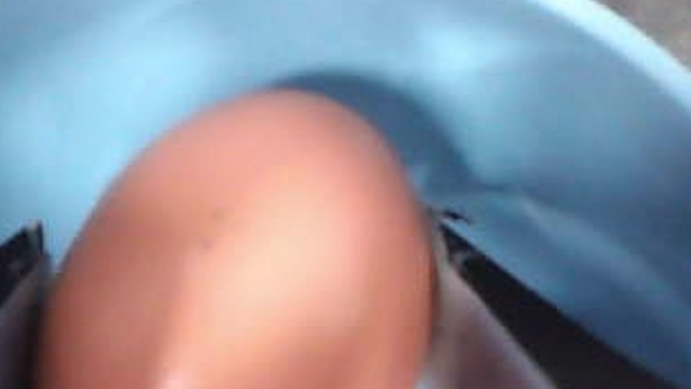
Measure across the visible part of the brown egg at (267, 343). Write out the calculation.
True span ≈ 4.2 cm
Opposite edges: (41, 343), (426, 343)
Apparent span = 426 - 41 = 385 px
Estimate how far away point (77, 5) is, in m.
0.108
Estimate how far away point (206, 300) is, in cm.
9.9
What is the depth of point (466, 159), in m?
0.133
